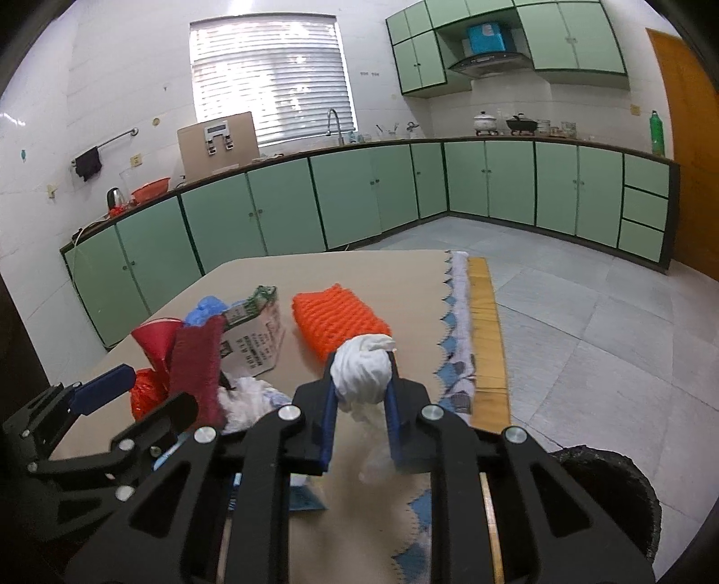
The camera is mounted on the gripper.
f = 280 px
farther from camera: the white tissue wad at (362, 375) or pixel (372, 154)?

pixel (372, 154)

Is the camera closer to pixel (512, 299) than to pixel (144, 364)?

no

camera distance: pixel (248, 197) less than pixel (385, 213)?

yes

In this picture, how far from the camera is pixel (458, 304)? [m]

approximately 0.3 m

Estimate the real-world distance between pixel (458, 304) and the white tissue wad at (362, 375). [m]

approximately 0.2 m

